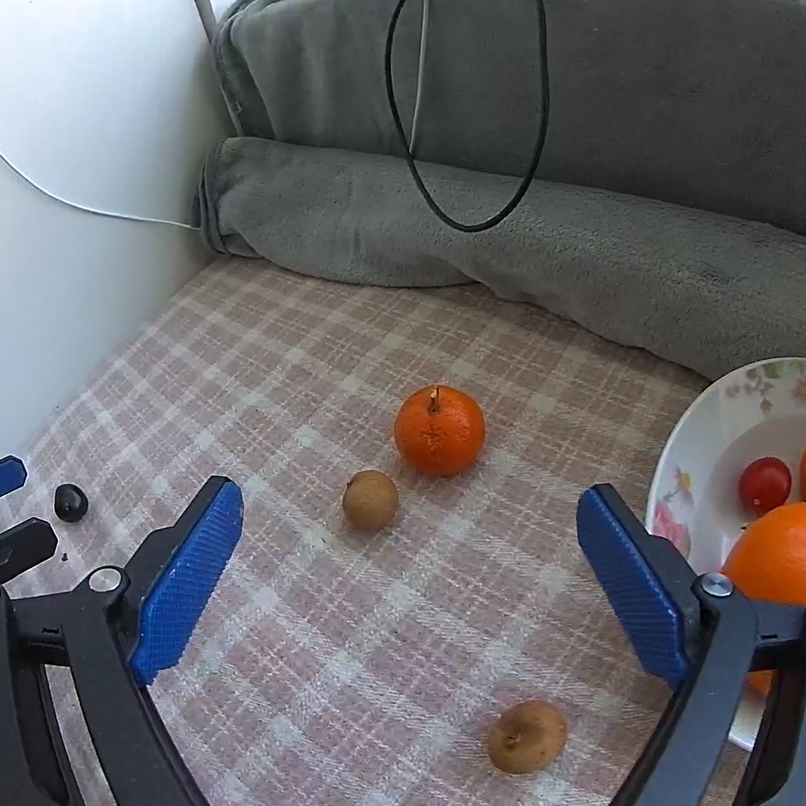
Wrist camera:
(1) hey, in this photo is the floral plate at (x=764, y=409) on the left or right side of the round brown rough-skinned fruit at (x=370, y=497)?
Solution: right
(2) In the wrist camera image, does the red cherry tomato at (x=764, y=484) need to be moved right or left to be at the round brown rough-skinned fruit at (x=370, y=497)?
Solution: left
(3) Does the round brown rough-skinned fruit at (x=370, y=497) come in wider than 4 centimeters? (yes/no)
Solution: no
